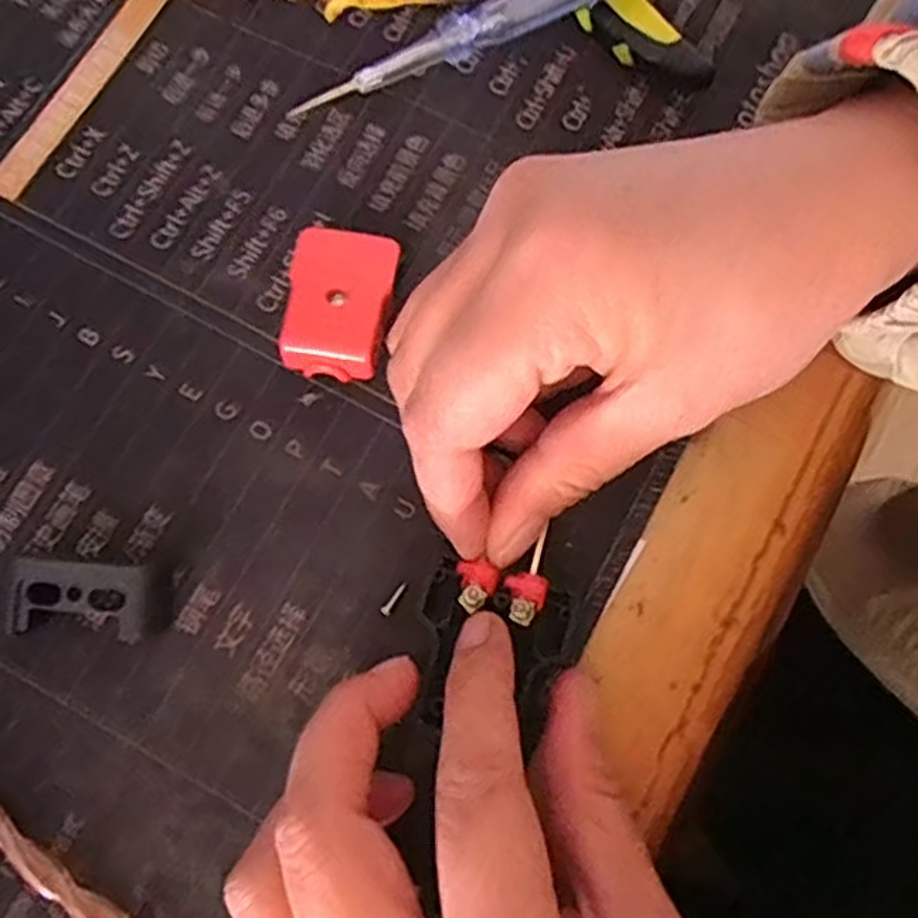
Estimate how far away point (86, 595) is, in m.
0.204
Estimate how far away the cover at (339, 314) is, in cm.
23.0
